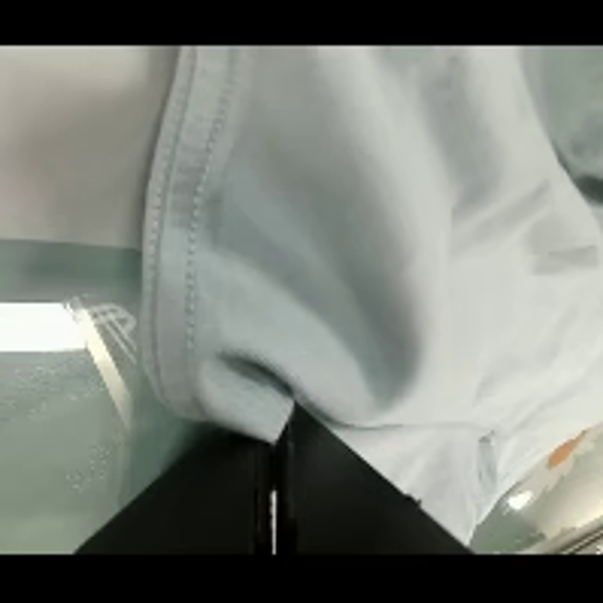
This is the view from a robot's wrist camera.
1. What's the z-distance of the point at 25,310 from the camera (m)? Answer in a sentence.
The point at 25,310 is at a depth of 0.151 metres.
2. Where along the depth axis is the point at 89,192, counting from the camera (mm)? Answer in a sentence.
In this image, the depth of the point at 89,192 is roughly 144 millimetres.
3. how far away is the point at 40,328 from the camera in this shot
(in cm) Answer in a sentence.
The estimated depth of the point at 40,328 from the camera is 15.5 centimetres.
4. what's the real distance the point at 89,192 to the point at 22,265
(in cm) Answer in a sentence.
Measured in 3D, the distance from the point at 89,192 to the point at 22,265 is 2.0 centimetres.
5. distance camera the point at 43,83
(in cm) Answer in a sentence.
The camera is separated from the point at 43,83 by 12.8 centimetres.
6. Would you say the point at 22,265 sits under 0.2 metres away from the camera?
yes
